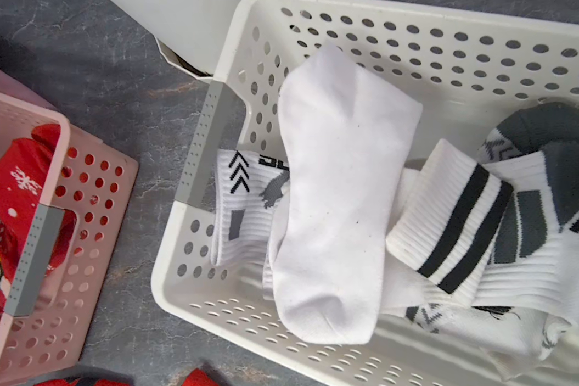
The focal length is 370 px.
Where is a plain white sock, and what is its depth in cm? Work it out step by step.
Pixel: (347, 117)
Endpoints: (300, 338), (358, 66)
Size in pixels = sqrt((358 - 300)**2 + (338 - 66)**2) = 278 px
True size ~ 16.2 cm
Depth = focal length * true size / size in pixels = 370 * 16.2 / 278 = 21.6 cm
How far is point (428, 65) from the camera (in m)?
0.25
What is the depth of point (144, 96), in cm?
36.3
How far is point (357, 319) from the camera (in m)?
0.20
